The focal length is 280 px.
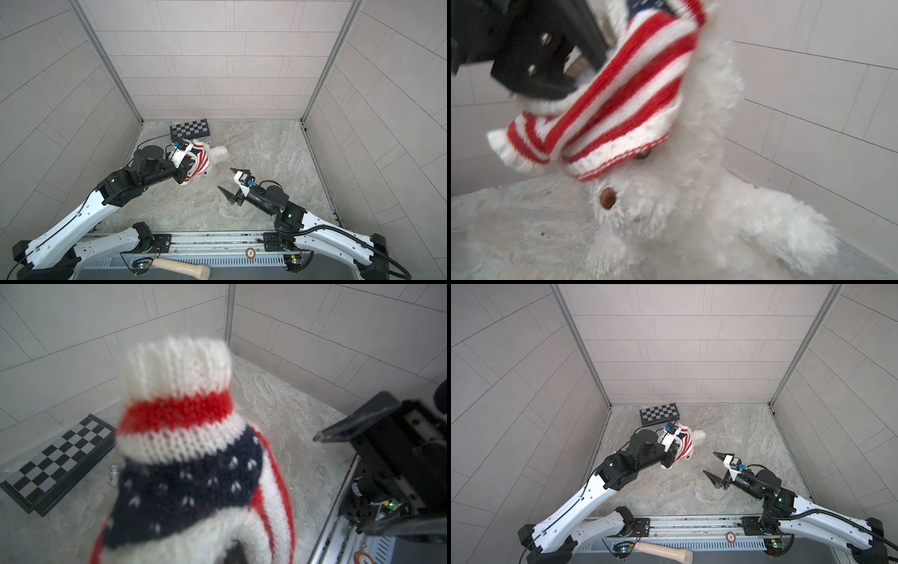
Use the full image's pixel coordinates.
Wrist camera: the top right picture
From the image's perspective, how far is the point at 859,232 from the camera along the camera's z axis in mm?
644

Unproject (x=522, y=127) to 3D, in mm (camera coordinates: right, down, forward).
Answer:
(-102, -7, 175)

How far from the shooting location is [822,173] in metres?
0.686

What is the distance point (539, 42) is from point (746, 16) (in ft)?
2.346

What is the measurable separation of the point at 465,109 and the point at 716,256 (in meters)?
0.631

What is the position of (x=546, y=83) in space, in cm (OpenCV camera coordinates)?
(-8.3, -3.3, 17.1)

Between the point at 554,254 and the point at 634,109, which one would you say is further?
the point at 554,254

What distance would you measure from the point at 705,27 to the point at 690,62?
2.1 centimetres

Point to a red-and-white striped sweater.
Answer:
(632, 83)

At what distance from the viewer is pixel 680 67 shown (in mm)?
161

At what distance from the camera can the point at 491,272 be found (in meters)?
0.410

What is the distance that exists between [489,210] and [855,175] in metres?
0.766

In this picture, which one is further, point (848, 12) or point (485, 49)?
point (848, 12)

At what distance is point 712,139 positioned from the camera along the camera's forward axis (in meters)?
0.190

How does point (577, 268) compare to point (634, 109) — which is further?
point (577, 268)

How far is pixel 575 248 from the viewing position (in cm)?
48.6

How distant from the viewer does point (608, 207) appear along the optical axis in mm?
177

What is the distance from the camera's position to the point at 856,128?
62.7cm

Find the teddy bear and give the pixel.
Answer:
(689,225)
